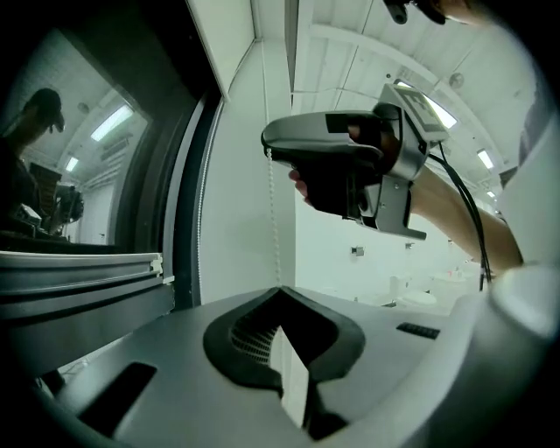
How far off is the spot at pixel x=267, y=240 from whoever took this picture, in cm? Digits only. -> 29.8
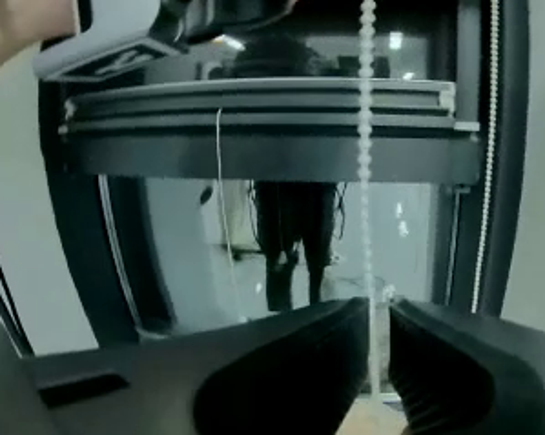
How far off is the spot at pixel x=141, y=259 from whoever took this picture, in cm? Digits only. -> 72.1
